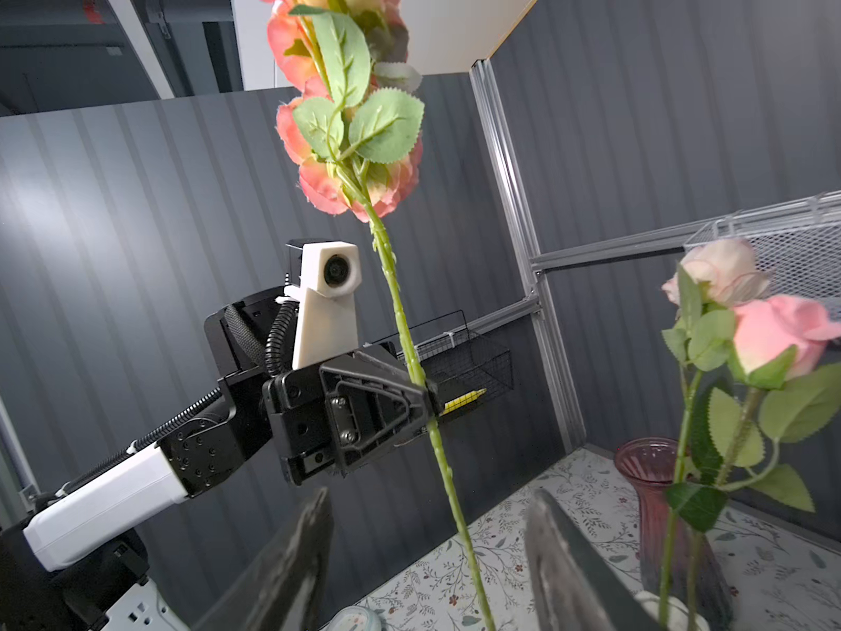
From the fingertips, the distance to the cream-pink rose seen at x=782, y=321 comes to 249 mm.
